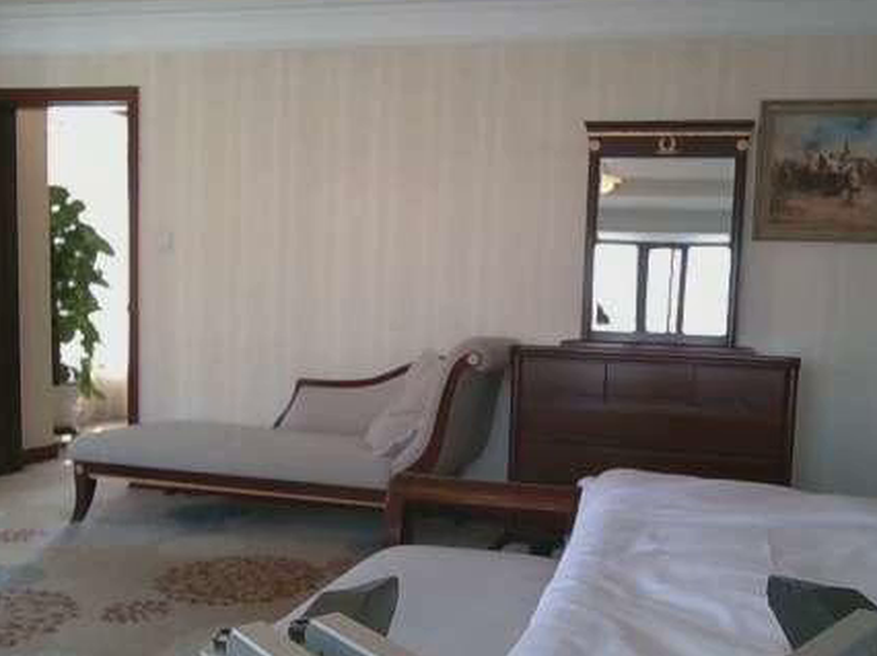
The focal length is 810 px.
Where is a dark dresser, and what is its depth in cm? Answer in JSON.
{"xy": [593, 406], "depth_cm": 330.1}
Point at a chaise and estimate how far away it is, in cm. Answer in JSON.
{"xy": [346, 426], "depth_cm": 384.9}
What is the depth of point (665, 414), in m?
3.249
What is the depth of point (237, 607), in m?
2.615
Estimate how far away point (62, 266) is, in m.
4.643
